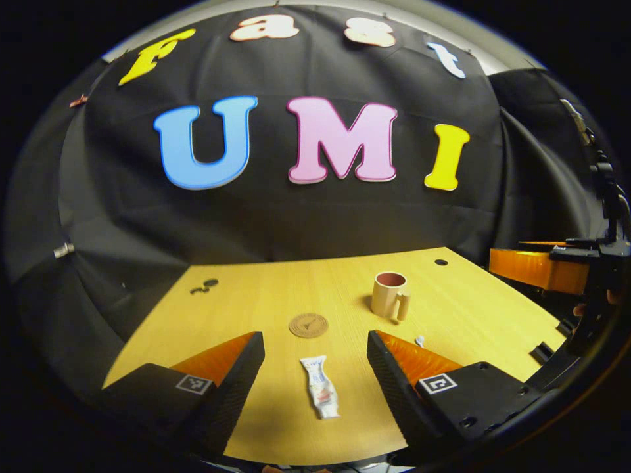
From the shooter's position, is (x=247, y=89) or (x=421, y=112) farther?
(x=421, y=112)

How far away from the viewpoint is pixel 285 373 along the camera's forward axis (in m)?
0.30

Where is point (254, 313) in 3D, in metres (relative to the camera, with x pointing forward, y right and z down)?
(0.473, -0.153, 0.216)

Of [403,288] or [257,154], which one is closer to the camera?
[403,288]

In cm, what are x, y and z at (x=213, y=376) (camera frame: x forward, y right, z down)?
(7.5, -5.3, 8.1)

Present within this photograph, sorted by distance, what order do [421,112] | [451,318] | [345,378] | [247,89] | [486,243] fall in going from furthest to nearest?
[486,243]
[421,112]
[247,89]
[451,318]
[345,378]

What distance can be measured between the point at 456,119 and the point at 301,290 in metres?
0.89

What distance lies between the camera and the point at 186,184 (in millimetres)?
528

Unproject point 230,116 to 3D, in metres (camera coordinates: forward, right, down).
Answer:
(0.466, -0.238, -0.384)

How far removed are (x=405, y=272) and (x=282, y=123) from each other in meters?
0.65

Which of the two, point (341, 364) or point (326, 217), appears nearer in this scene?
point (341, 364)

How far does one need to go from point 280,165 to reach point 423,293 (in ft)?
1.90

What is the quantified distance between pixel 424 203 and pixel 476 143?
0.41 metres

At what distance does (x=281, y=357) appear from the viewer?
34.0 centimetres

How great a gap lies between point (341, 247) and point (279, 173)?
359 mm

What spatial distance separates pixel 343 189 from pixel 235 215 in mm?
350

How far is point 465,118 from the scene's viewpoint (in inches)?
21.19

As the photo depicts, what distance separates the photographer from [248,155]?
534mm

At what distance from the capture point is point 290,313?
18.76 inches

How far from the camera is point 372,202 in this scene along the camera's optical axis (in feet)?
2.20

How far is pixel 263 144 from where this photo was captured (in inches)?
20.84

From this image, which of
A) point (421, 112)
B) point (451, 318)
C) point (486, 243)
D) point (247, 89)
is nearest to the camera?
point (451, 318)

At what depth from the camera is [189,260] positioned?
67.2 cm
